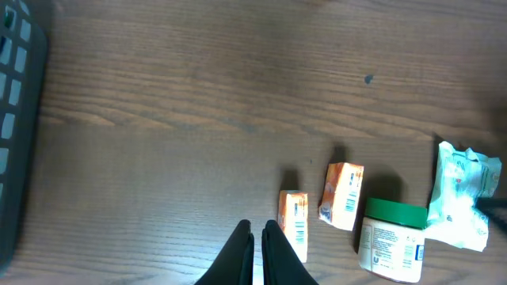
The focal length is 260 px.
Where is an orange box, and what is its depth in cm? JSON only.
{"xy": [344, 179], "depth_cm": 29.3}
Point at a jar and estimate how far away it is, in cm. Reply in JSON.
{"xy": [391, 241], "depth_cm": 28.0}
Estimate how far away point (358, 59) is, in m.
0.367
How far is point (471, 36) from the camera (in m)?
0.388
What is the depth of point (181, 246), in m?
0.318
